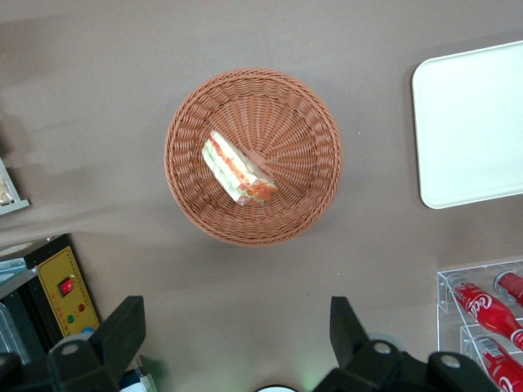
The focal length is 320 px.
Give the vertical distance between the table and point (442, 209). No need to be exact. Approximately 0 centimeters
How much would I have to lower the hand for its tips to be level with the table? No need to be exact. Approximately 43 centimeters
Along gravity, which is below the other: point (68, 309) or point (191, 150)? Point (191, 150)
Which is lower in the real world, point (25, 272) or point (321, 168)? Point (321, 168)
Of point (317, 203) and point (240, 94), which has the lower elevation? Point (240, 94)
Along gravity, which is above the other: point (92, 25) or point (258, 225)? Point (258, 225)
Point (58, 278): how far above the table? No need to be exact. Approximately 7 centimeters
